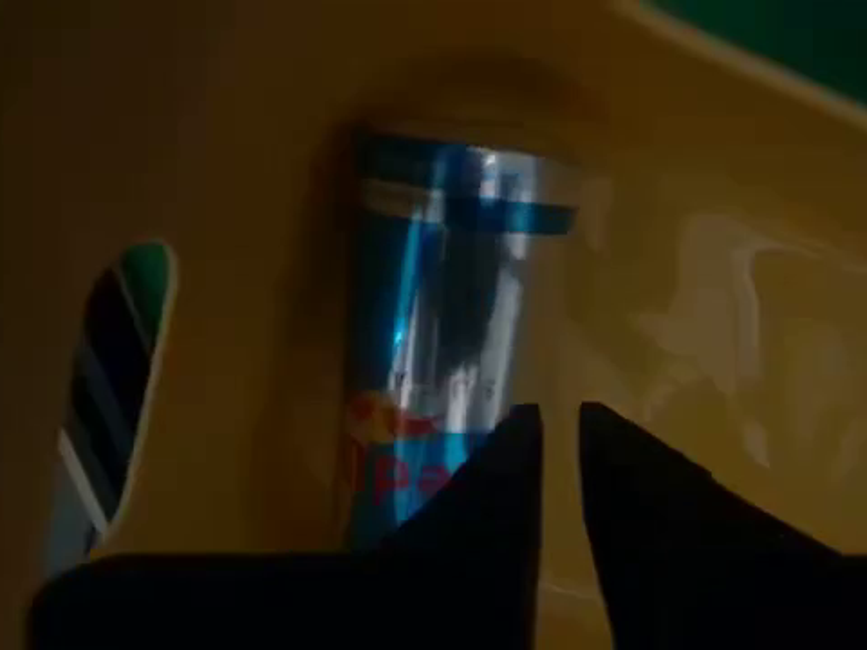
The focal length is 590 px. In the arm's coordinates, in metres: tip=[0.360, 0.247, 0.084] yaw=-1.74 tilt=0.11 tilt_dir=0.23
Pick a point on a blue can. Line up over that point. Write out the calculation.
Blue can: pixel (441, 343)
Going straight down, the gripper lands at: (544, 346)
Offset right in the image ≈ -0.025 m
Offset up in the image ≈ 0.010 m
Image right, in the arm's axes = (cos(yaw), sin(yaw)) = (cos(-1.74), sin(-1.74)) = (-0.168, -0.986)
Image up, in the arm's axes = (-sin(yaw), cos(yaw)) = (0.986, -0.168)
Move = offset right × image right + offset up × image up = -0.025 × (-0.168, -0.986) + 0.010 × (0.986, -0.168) = (0.014, 0.023) m
Target = tip + move = (0.360, 0.247) + (0.014, 0.023) = (0.374, 0.270) m
Length of the move = √(0.014² + 0.023²) = 0.027 m
Lined up before moving (within 0.02 m)? 0.027 ≥ 0.02, so no
